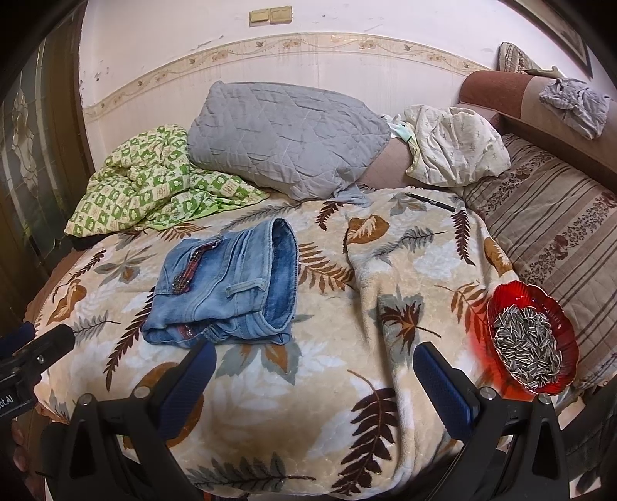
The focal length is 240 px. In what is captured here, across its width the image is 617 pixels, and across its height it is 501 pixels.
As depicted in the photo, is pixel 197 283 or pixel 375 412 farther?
pixel 197 283

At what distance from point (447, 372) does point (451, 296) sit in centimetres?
31.1

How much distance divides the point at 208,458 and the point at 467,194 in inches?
33.27

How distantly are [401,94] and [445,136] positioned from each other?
33.8 centimetres

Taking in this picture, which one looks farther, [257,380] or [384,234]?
[384,234]

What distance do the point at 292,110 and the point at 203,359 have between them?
2.188ft

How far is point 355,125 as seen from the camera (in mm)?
558

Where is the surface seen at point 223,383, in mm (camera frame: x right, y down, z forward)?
(-105, 132, 244)

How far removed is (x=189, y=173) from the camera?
0.59 metres

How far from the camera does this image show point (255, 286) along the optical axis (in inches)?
9.61

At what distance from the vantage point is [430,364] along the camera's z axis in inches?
3.45

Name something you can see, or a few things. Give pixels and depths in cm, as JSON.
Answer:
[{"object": "folded jeans", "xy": [228, 293], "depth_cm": 25.7}]

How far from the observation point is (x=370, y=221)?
0.50 meters

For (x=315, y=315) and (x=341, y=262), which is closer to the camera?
(x=315, y=315)

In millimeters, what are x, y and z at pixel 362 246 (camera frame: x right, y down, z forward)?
(94, -48, 441)

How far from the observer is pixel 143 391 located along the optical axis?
0.06 metres

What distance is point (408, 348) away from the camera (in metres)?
0.26

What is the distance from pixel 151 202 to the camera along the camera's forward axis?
1.655 ft
